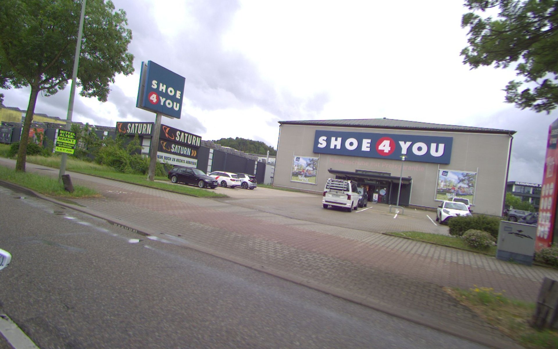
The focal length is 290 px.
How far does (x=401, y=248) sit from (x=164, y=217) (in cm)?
703

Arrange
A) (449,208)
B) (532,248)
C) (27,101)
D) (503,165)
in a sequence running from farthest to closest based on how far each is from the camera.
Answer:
1. (503,165)
2. (449,208)
3. (27,101)
4. (532,248)

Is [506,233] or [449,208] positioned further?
[449,208]

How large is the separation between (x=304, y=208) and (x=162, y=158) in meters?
25.6

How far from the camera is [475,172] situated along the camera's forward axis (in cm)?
3477

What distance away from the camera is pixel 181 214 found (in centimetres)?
944

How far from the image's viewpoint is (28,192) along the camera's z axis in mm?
10455

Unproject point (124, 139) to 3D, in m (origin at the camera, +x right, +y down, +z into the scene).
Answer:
(-19.69, -5.22, 36.29)

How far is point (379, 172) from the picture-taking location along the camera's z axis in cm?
3925

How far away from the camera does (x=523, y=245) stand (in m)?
8.12

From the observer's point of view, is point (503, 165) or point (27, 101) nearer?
point (27, 101)

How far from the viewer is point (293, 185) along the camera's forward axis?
4434cm

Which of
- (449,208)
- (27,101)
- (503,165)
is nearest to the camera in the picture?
(27,101)

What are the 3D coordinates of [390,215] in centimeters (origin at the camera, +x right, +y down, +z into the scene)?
(819, 234, 2125)

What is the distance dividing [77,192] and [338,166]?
34.9 meters

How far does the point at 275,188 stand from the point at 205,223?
31.3 m

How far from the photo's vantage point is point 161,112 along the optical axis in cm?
2021

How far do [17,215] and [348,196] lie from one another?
15363 millimetres

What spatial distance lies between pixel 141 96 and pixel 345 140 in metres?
28.7

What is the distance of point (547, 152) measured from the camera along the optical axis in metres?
9.72

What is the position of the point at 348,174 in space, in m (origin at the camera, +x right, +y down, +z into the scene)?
(8.67, -0.93, 36.25)

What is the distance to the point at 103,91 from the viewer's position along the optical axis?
57.7 feet

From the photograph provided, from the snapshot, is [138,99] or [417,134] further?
[417,134]
